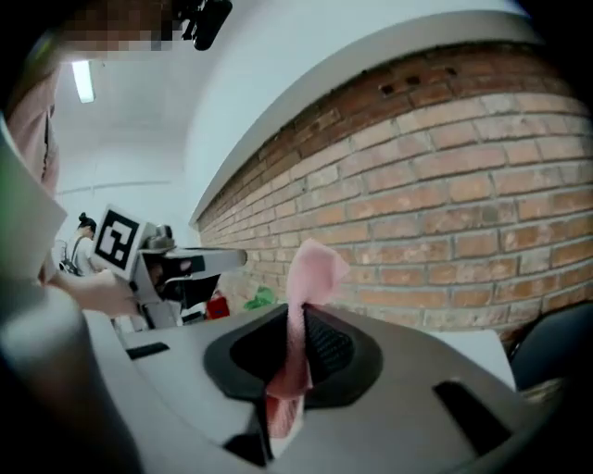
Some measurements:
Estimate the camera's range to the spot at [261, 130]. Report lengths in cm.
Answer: 42.1 cm
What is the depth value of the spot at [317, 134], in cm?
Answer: 38.9 cm
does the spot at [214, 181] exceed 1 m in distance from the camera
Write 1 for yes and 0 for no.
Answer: 0
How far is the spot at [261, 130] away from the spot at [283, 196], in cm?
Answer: 25.9 cm
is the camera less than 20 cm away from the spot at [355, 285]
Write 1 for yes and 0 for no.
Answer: 0
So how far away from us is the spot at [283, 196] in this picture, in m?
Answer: 0.527 m
